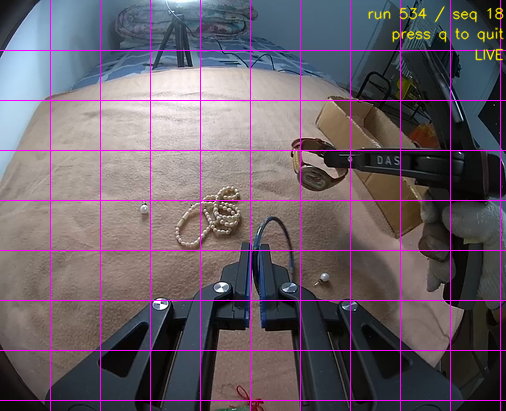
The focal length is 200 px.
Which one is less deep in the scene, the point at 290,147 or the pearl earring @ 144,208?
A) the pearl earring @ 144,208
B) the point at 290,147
A)
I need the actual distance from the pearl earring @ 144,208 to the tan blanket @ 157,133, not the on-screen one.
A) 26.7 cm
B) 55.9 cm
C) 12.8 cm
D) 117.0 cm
C)
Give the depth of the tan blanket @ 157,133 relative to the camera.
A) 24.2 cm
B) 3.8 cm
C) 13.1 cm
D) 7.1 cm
A)
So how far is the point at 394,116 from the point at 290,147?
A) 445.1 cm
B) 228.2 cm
B)
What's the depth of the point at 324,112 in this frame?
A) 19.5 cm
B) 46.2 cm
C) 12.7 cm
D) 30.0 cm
D)
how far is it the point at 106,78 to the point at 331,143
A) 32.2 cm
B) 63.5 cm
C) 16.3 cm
B)
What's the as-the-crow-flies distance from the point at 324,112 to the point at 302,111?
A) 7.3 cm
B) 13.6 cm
A)
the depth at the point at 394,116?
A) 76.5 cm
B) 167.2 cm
B)
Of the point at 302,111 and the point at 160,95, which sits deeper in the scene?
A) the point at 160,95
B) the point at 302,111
B)
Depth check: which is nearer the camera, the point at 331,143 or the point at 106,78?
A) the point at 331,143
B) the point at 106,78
A)
